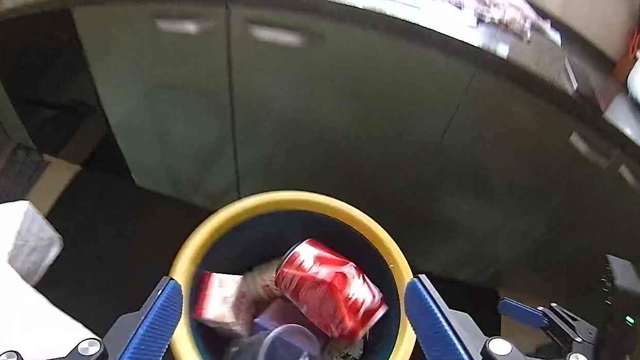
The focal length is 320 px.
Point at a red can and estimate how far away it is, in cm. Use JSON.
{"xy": [331, 291], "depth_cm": 28.4}
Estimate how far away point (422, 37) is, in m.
0.387
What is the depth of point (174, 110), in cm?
67.4
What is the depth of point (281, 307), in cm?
34.0
